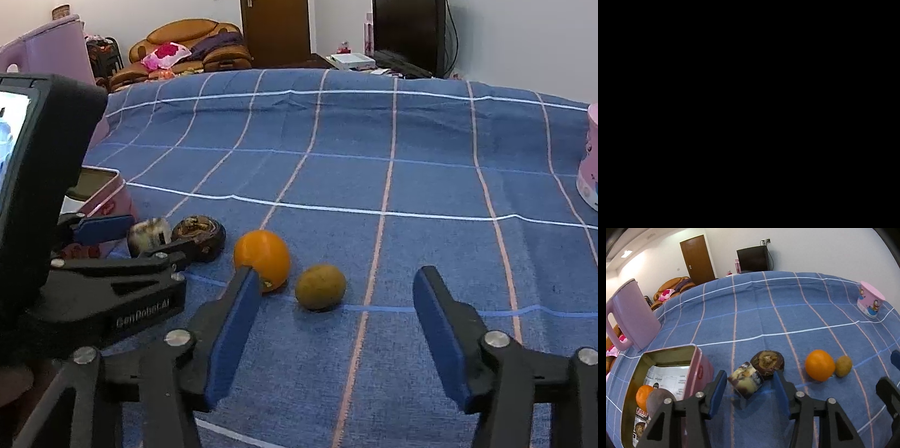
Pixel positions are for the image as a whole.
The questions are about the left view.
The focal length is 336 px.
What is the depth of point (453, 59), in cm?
152.0
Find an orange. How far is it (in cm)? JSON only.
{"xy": [261, 258], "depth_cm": 18.8}
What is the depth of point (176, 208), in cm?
27.6
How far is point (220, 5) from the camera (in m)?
3.57
